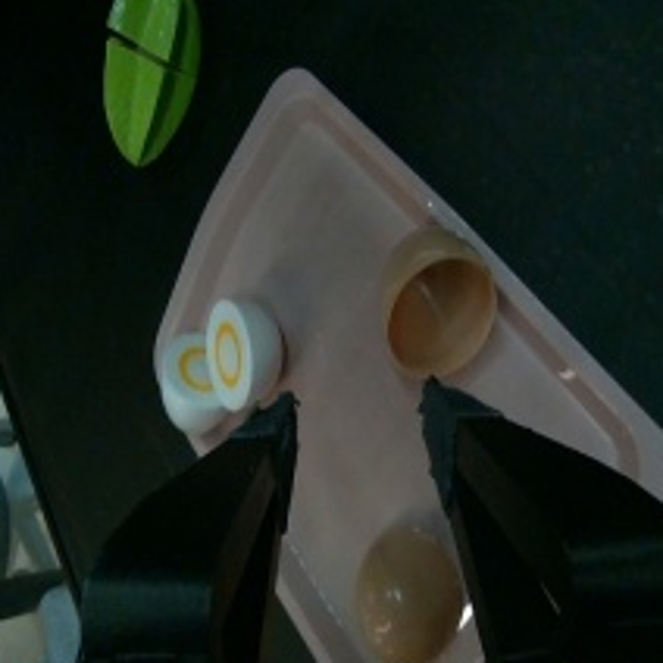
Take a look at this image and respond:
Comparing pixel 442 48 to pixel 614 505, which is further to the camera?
pixel 442 48

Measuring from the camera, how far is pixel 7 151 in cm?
41.6

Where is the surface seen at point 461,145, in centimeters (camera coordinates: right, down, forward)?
(5.6, -6.0, 21.4)

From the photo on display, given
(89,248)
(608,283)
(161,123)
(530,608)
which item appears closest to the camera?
(530,608)

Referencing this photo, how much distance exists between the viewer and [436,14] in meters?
0.223

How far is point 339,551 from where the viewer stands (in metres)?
0.240

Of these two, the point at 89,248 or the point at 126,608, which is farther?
the point at 89,248

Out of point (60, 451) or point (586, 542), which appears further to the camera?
point (60, 451)

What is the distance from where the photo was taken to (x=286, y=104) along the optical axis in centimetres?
25.1

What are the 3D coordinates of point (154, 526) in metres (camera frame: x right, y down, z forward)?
(-0.029, 0.024, 0.080)

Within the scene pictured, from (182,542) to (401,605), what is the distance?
0.470 ft

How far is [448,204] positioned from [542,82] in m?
0.051

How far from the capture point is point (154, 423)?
304 mm

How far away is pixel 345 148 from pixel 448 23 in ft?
0.201

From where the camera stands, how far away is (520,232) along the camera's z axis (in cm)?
19.9

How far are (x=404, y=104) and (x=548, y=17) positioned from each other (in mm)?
64

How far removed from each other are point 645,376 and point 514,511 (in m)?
0.118

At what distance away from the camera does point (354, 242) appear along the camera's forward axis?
0.235m

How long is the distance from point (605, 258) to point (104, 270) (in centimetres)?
29.9

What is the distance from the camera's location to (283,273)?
0.257m

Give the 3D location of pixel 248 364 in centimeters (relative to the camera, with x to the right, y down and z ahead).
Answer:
(-3.9, 1.2, 23.3)

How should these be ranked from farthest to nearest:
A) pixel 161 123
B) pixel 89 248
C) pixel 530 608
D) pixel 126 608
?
pixel 89 248
pixel 161 123
pixel 530 608
pixel 126 608

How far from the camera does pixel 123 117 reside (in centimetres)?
27.4
